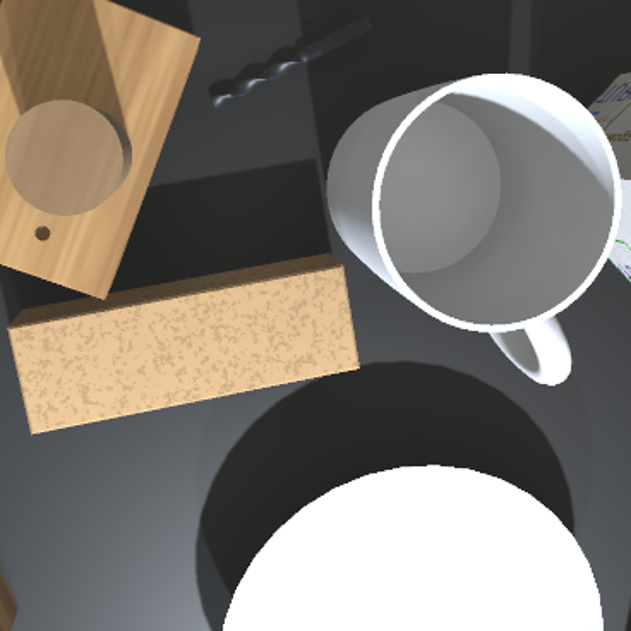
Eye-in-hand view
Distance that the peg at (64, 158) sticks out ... 0.05 meters
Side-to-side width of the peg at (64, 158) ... 0.03 meters
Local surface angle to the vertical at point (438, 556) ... 90°
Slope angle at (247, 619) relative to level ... 52°
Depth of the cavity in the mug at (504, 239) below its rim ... 0.09 meters
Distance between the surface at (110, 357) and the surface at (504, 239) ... 0.14 meters
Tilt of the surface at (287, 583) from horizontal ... 34°
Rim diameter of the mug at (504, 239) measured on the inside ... 0.07 meters
